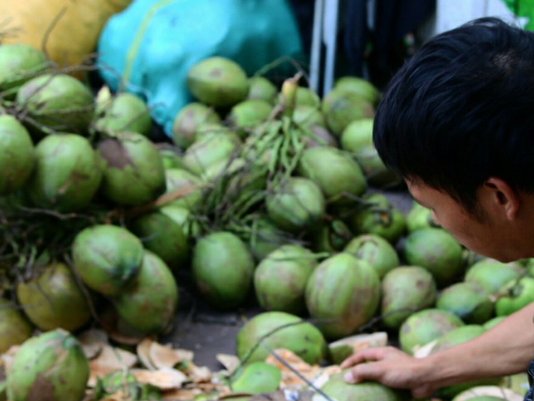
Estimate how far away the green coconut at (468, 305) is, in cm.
284.6
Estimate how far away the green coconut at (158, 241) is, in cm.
306.4
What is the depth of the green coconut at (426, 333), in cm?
268.9
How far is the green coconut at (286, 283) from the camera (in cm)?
302.5
